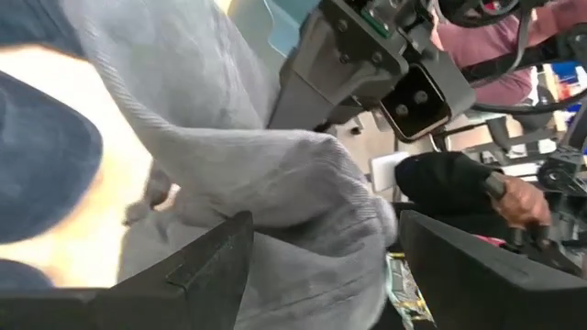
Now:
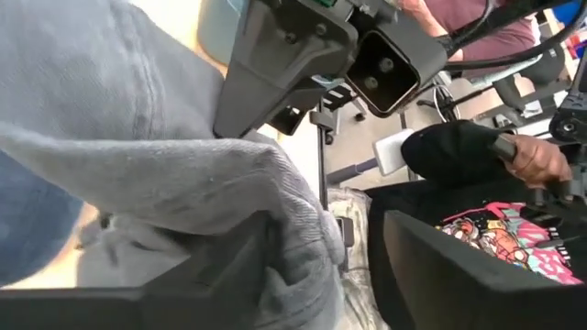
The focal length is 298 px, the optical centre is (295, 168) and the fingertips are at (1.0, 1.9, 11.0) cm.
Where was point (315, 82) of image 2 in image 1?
[355, 102]
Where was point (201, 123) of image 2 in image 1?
[260, 124]
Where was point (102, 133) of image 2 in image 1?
[191, 121]
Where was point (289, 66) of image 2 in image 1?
[342, 85]
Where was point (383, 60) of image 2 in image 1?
[418, 92]
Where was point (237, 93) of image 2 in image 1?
[294, 102]
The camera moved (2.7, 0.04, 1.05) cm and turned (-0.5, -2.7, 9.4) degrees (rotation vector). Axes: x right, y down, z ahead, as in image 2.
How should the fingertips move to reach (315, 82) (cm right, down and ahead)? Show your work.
Match in image 1: (355, 102)
Lens distortion: small
With the camera's turn undone = (355, 102) rotated by (0.5, 2.7, -9.4) degrees = (358, 88)
Shift in x = 358 - 315 = 43 px
Pixels from centre = 358 - 295 = 63 px
Depth = (focal length * move right - pixels from centre * move ahead) / shift = (298 * 2.7 - 63 * 1.05) / 43 = (804.6 - 66.15) / 43 = 738.45 / 43 = 17.2 cm
Right of the camera = (x - centre x) * depth / focal length = (315 - 295) * 17.2 / 298 = 1.2 cm
Down from the camera = (y - centre y) * depth / focal length = (82 - 168) * 17.2 / 298 = -5.0 cm
Offset = (right, down, depth) - fingertips = (1.2, -5.0, 17.2) - (1.0, 1.9, 11.0) = (0.2, -6.9, 6.2) cm
Between the fingers? no
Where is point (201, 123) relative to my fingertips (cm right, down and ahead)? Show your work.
Match in image 1: (260, 124)
Lens distortion: small
With the camera's turn undone = (260, 124) rotated by (0.5, 2.7, -9.4) degrees = (267, 127)
Shift in x = 267 - 201 = 66 px
Pixels from centre = 267 - 295 = -28 px
Depth = (focal length * move right - pixels from centre * move ahead) / shift = (298 * 2.7 - (-28) * 1.05) / 66 = (804.6 - (-29.4)) / 66 = 834 / 66 = 12.6 cm
Right of the camera = (x - centre x) * depth / focal length = (201 - 295) * 12.6 / 298 = -4.0 cm
Down from the camera = (y - centre y) * depth / focal length = (123 - 168) * 12.6 / 298 = -1.9 cm
Offset = (right, down, depth) - fingertips = (-4.0, -1.9, 12.6) - (1.0, 1.9, 11.0) = (-5.0, -3.8, 1.6) cm
Between the fingers? no
